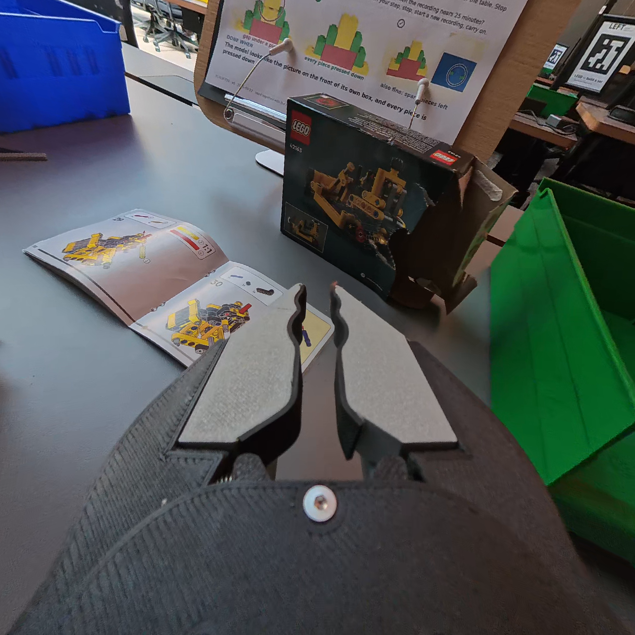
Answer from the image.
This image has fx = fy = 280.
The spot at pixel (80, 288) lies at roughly 197 millimeters from the camera.
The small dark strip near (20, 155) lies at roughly 293 millimeters from the camera.
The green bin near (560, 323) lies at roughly 164 millimeters from the camera.
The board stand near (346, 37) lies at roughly 266 millimeters from the camera.
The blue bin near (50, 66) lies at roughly 319 millimeters from the camera.
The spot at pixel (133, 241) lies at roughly 226 millimeters from the camera.
